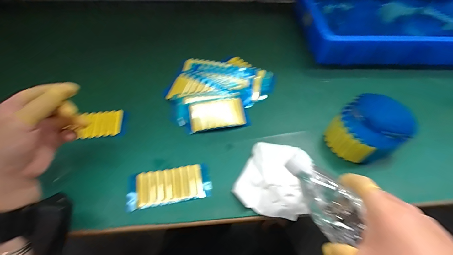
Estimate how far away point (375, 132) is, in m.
0.338
